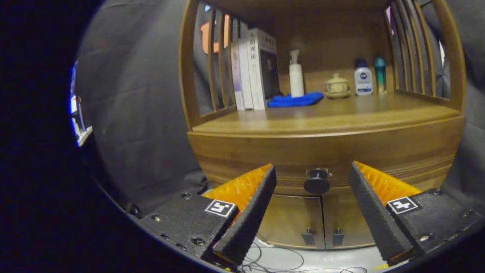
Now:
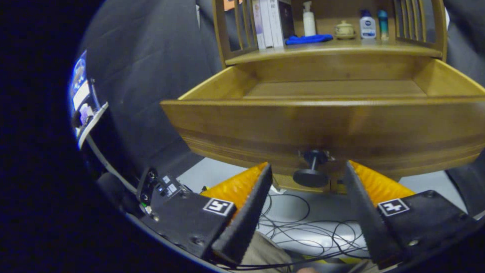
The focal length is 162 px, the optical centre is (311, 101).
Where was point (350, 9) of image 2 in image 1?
[343, 58]
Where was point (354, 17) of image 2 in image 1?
[348, 69]
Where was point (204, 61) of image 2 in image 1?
hidden
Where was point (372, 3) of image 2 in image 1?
[367, 49]
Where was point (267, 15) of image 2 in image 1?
[246, 68]
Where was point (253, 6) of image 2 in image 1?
[231, 55]
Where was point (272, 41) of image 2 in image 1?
[251, 102]
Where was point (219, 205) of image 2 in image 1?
on the gripper
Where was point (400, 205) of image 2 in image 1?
on the gripper
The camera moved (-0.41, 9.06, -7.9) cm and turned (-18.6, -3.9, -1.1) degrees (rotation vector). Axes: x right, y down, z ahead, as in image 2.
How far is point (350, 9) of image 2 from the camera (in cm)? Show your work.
In image 1: (343, 58)
Lens distortion: too large to triangulate
Depth ≈ 53.0 cm
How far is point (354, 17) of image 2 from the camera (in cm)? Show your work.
In image 1: (348, 69)
Lens distortion: too large to triangulate
Depth ≈ 54.7 cm
